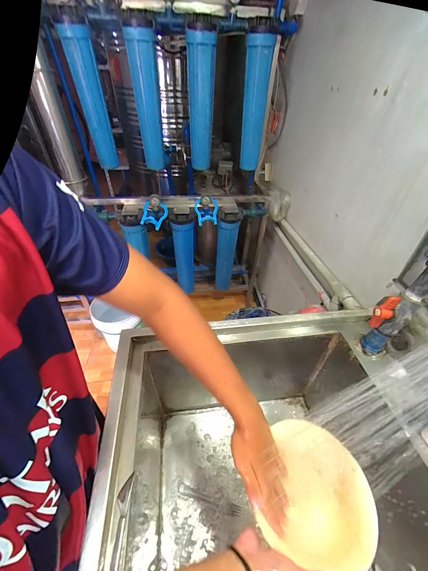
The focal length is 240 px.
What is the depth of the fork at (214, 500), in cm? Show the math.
Edge pixels: (178, 488), (241, 514)
Real size ≈ 18.8 cm
Apparent size = √((241 - 178)² + (514 - 488)²) = 68 px
Distance from the camera = focal length × real size / apparent size = 240 × 18.8 / 68 = 66.4 cm
